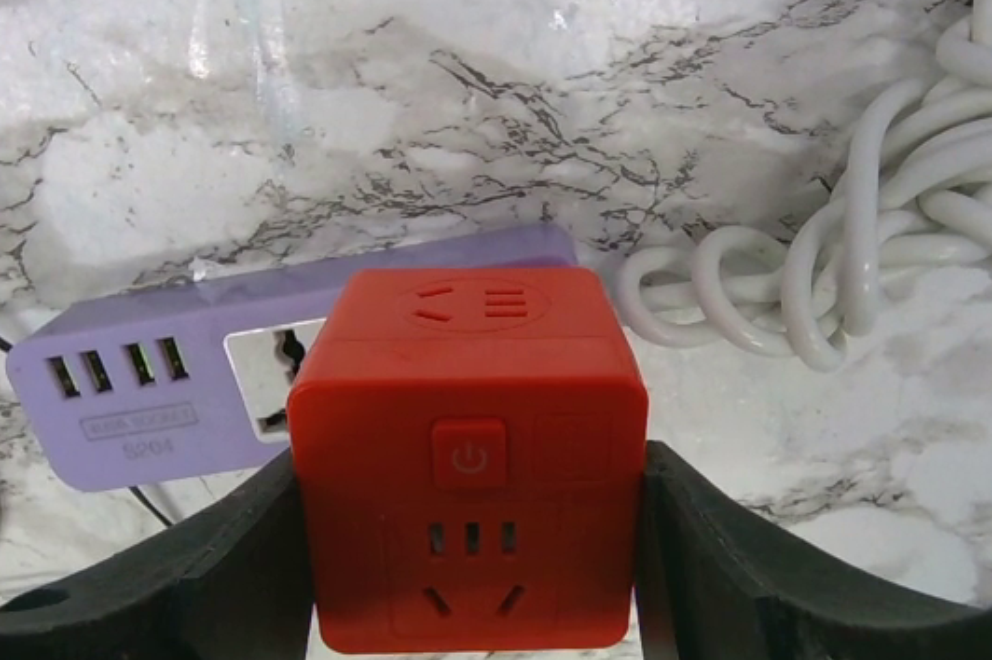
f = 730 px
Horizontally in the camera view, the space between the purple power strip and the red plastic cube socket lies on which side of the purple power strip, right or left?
Right.

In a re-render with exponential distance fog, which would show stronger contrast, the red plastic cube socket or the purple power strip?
The red plastic cube socket.

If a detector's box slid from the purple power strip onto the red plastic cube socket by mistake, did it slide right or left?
Right.

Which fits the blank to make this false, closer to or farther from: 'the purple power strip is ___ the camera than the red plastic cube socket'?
Closer to.

